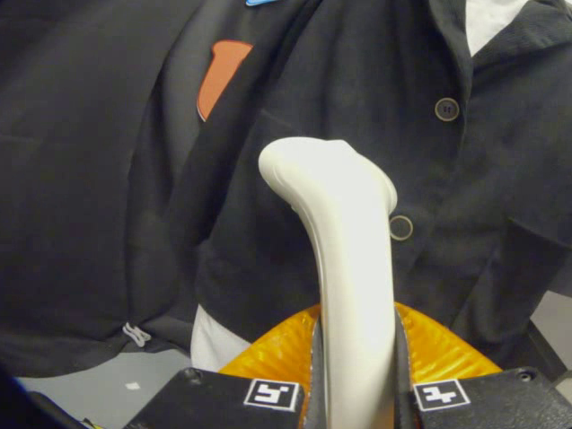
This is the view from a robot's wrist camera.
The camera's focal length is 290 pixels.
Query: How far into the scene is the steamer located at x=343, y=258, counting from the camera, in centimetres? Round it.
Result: Close to 12 cm.
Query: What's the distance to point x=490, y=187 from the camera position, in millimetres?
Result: Approximately 206 mm.
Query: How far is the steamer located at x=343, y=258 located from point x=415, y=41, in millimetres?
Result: approx 230 mm
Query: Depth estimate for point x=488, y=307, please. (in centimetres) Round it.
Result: It's roughly 21 cm from the lens.
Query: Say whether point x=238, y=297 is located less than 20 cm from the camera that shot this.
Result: No.
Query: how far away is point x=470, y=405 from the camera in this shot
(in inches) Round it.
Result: About 2 in.
